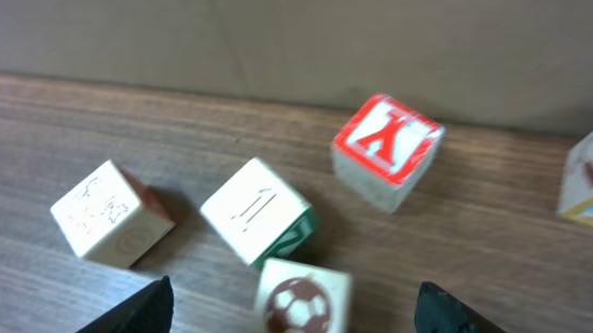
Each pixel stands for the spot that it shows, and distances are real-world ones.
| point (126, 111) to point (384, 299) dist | 170mm |
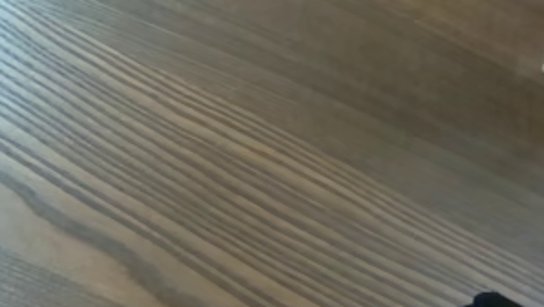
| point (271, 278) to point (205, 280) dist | 44mm |
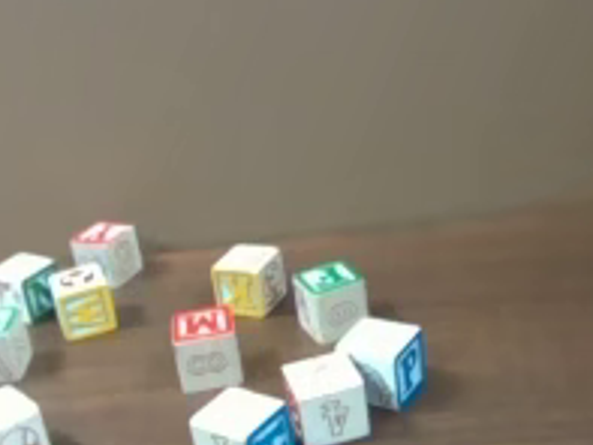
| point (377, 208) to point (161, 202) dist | 141mm |
